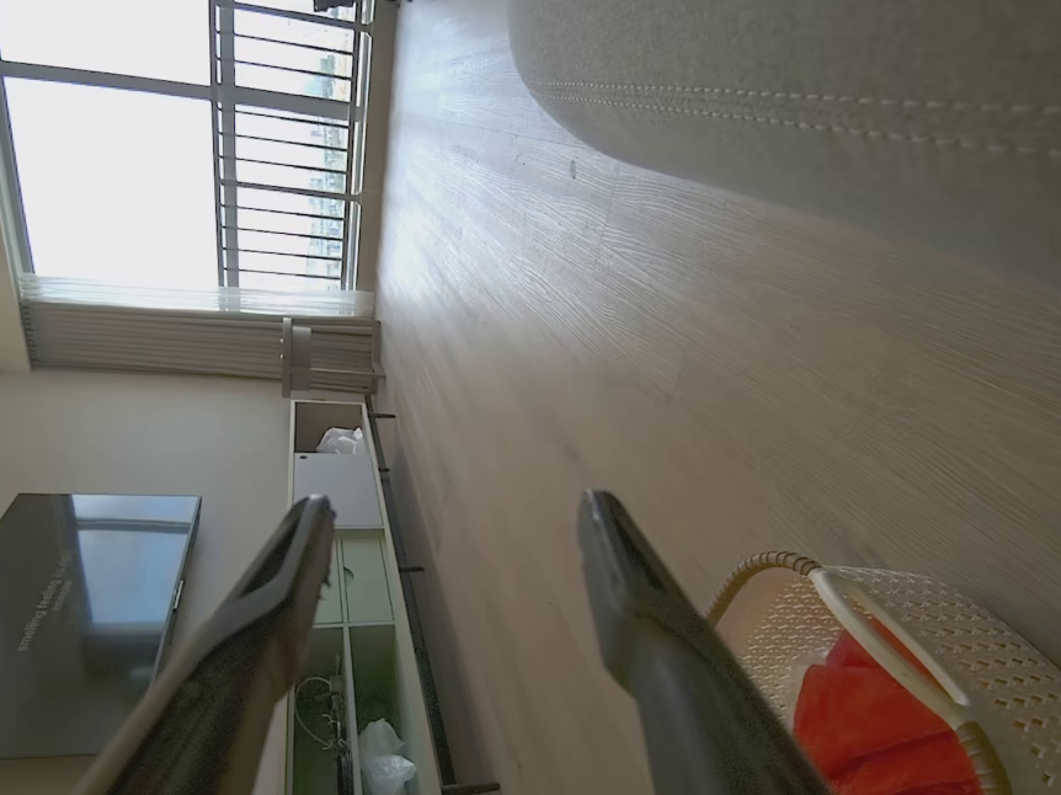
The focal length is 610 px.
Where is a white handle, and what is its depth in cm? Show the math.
Position in the image: (939, 694)
Edges: (816, 570), (968, 722)
Apparent size = sqrt((968 - 816)^2 + (722 - 570)^2) = 215 px
Physical size: about 10.8 cm
Distance from the camera = focal length * physical size / apparent size = 610 * 10.8 / 215 = 30.6 cm
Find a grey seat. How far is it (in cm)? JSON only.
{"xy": [988, 113], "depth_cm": 12.2}
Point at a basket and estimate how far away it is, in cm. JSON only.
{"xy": [1038, 737], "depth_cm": 28.4}
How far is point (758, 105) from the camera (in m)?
0.188
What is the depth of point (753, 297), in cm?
63.6
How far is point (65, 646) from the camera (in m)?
1.741
